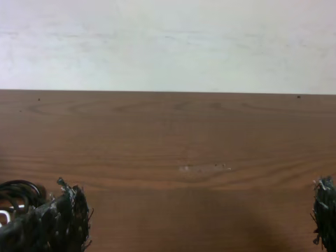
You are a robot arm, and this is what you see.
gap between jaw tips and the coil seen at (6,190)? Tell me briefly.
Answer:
32.6cm from the fingertips.
